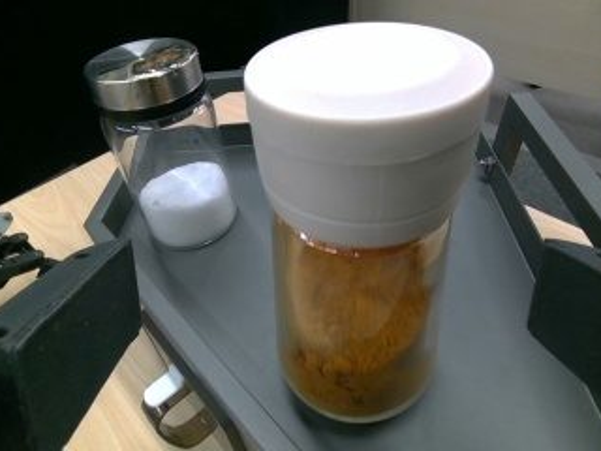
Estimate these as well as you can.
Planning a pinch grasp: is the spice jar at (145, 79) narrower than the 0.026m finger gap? Nope.
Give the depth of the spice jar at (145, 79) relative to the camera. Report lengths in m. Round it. ~0.18m.
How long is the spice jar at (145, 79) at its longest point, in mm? ~116mm.
